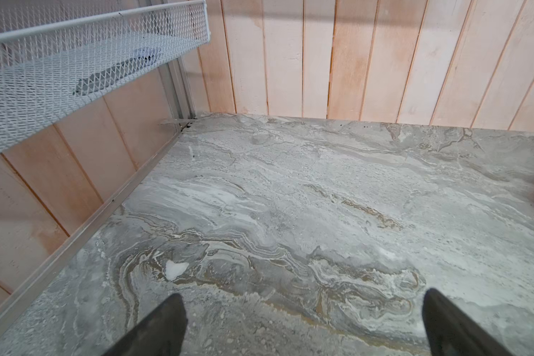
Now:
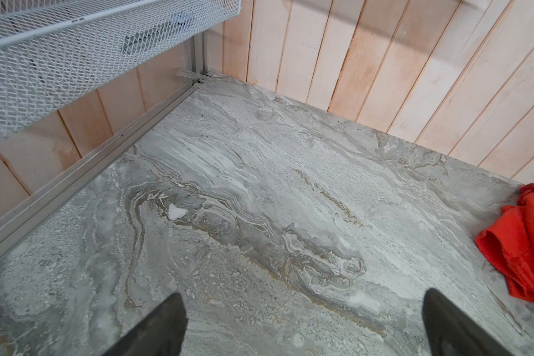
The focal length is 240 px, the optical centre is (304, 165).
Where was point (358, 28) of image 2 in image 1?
[337, 23]
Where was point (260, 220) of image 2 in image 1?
[277, 253]
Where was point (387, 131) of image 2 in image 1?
[396, 120]
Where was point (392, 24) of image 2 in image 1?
[371, 7]
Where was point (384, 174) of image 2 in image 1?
[408, 164]
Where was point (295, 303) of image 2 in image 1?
[347, 351]
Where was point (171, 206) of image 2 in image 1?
[168, 263]
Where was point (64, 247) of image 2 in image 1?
[37, 351]
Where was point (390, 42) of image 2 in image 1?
[374, 26]
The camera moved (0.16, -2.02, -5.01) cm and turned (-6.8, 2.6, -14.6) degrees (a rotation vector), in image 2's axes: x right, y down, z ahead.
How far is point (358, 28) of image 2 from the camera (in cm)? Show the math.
In image 1: (337, 23)
Lens distortion: small, but non-square pixels can throw off triangulation
Depth by eye ≈ 41.6 cm
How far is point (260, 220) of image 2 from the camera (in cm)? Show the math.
In image 1: (277, 253)
Lens distortion: small, but non-square pixels can throw off triangulation
Depth by eye ≈ 28.9 cm
